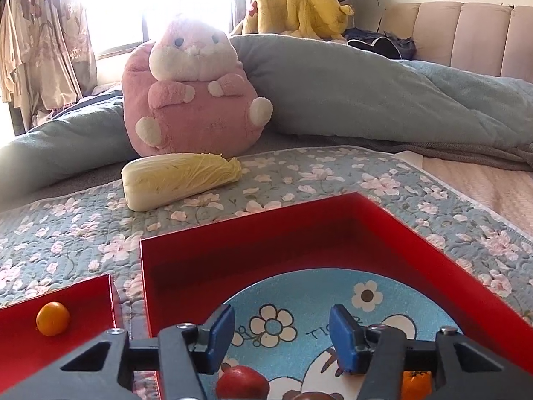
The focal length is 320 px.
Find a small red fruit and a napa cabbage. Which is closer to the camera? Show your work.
Small red fruit: at (241, 382), depth ≈ 19.0 cm
Napa cabbage: at (180, 179), depth ≈ 47.7 cm
Comparison: 19.0 < 47.7
Answer: small red fruit
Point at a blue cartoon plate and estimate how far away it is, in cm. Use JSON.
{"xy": [304, 293], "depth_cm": 27.6}
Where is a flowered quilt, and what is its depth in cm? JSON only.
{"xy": [47, 234], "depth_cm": 42.7}
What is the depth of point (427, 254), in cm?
26.4
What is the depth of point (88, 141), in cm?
62.9
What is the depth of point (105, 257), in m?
0.37
